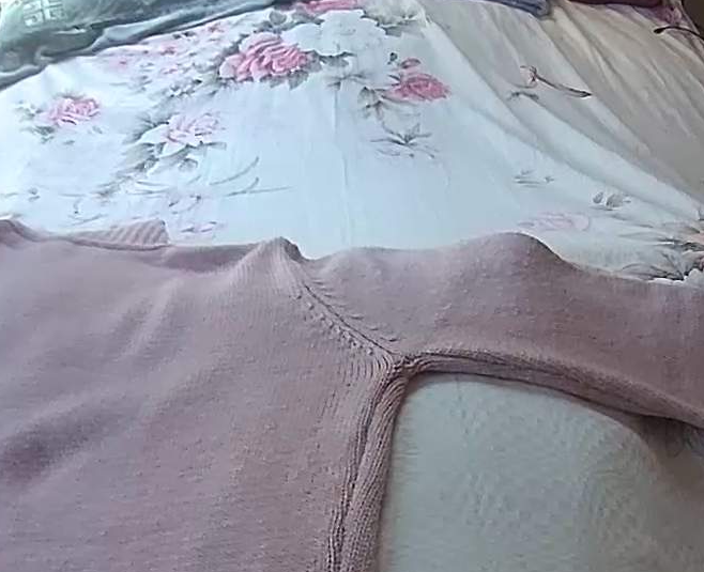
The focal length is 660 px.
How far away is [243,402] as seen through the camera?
31.2 cm

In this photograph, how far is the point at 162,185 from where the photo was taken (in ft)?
2.54

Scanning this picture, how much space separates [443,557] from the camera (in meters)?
0.24

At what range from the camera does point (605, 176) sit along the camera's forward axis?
0.72 metres

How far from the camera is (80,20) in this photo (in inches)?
41.84

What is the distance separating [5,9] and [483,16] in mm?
877

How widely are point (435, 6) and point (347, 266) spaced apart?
2.928 ft

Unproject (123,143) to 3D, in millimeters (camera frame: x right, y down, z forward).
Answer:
(-315, -215, 882)

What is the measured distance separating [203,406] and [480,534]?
147 mm

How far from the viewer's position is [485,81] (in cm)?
95.1

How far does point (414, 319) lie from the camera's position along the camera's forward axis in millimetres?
361

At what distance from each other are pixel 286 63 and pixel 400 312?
2.393 feet

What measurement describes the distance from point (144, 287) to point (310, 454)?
0.625ft

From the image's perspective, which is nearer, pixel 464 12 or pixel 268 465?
pixel 268 465

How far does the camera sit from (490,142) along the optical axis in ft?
2.65

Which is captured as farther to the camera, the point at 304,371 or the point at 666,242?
the point at 666,242

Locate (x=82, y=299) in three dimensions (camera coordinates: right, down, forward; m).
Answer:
(-0.168, 0.003, 0.392)

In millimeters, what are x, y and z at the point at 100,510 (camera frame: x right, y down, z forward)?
(-117, 99, 273)

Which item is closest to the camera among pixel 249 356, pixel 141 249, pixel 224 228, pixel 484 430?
pixel 484 430

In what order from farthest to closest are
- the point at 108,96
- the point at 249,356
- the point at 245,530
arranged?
the point at 108,96, the point at 249,356, the point at 245,530

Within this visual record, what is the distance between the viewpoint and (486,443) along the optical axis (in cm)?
29.2

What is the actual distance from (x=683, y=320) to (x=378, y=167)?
43.1 cm

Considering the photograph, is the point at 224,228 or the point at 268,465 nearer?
the point at 268,465
